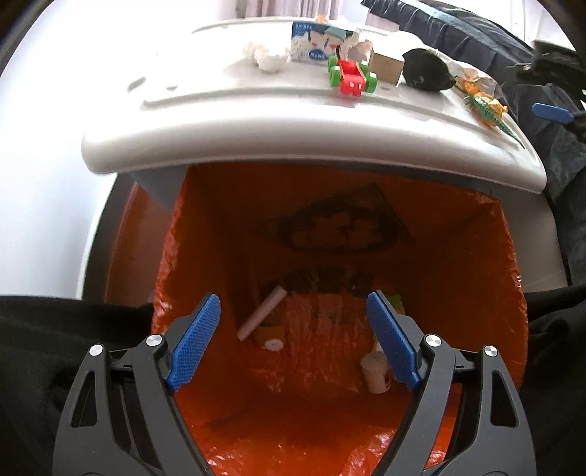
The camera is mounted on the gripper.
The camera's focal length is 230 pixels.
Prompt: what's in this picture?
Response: a gripper with blue-padded fingers is held over a bin lined with an orange-red bag, with a white surface holding assorted small items behind it.

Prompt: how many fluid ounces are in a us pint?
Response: 16 fluid ounces

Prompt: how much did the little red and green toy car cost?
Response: the photo can't tell me what it cost.

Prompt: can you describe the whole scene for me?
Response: a black gripper with blue pads reaches over an open bin lined with a shiny orange-red bag, which has a few small items at the bottom. behind it is a rounded white surface with a little red and green toy car, a small box and other odds and ends on it. there's dark material along the sides and another gripper partly in view at the upper right.

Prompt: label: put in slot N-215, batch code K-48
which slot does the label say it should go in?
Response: it should go in slot N-215.

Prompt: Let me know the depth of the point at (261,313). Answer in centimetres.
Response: 38.8

